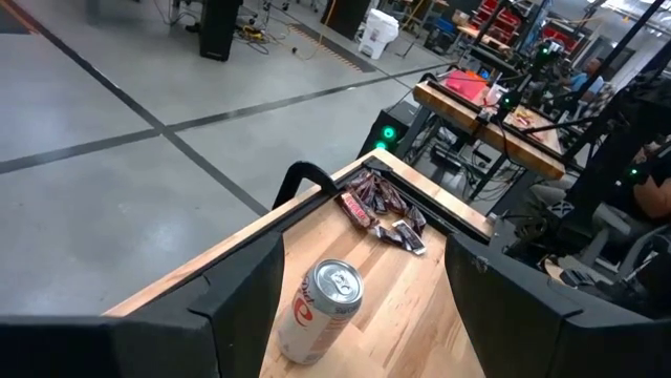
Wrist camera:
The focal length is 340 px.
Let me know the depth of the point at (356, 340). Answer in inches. Around 17.4 inches
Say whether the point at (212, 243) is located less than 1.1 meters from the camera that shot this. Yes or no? No
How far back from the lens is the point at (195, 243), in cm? Around 151.9 centimeters
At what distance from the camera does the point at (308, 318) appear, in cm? Around 34.0 centimeters
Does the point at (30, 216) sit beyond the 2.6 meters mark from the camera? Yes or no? No
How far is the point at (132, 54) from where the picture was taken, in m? Around 2.628 meters
